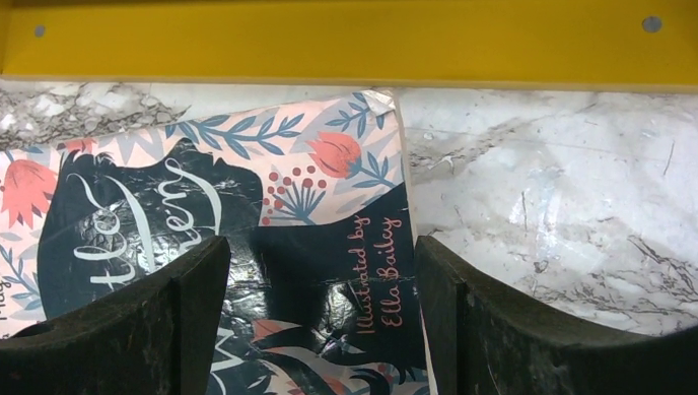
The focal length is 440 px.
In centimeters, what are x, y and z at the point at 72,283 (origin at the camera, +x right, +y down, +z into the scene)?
(-11.4, 3.5, 17.8)

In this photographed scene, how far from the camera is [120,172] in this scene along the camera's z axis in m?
0.17

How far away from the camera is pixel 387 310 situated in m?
0.15

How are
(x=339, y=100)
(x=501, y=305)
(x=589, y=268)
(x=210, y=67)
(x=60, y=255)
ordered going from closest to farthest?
(x=501, y=305)
(x=339, y=100)
(x=60, y=255)
(x=589, y=268)
(x=210, y=67)

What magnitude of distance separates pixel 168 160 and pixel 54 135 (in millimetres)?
240

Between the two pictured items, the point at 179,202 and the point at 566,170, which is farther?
the point at 566,170

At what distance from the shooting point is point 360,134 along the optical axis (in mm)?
154

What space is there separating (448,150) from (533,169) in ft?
0.17

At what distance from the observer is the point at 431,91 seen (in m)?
0.28

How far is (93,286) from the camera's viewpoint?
17.6 cm

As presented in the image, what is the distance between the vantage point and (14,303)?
0.18m

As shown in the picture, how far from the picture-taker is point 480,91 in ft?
0.91

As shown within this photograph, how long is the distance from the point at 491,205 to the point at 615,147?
0.256ft

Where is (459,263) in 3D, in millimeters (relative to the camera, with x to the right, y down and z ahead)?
(29, 17, 117)

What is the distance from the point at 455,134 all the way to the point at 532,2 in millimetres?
90

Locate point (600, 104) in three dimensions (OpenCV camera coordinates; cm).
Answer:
(14.9, -5.6, 26.2)

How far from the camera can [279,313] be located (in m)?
0.16

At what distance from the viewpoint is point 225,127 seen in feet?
0.53

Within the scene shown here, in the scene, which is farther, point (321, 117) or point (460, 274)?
point (321, 117)

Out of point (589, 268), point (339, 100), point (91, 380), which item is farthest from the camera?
point (589, 268)

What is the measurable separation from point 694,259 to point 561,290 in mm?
72

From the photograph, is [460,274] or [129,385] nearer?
[129,385]

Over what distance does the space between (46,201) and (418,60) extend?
21.4cm
